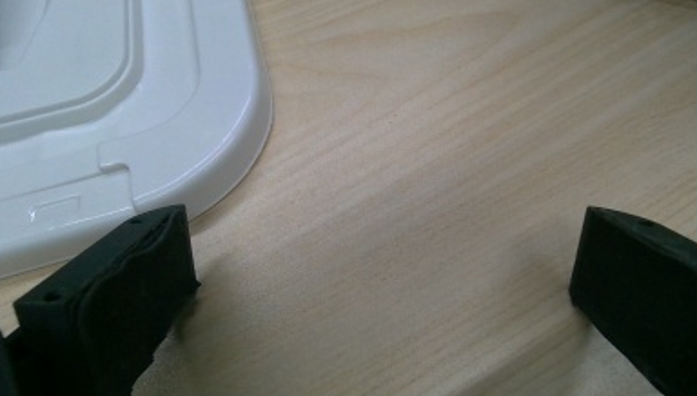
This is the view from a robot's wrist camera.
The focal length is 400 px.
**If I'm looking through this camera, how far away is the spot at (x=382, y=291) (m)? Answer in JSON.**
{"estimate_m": 0.098}

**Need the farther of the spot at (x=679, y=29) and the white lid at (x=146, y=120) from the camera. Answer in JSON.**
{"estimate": "spot at (x=679, y=29)"}

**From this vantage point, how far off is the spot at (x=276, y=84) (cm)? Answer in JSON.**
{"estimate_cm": 12.8}

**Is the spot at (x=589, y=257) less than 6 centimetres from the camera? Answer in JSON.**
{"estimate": false}

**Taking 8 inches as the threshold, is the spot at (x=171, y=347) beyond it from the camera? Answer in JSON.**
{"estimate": false}

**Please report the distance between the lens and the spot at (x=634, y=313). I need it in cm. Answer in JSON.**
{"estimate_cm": 7.1}

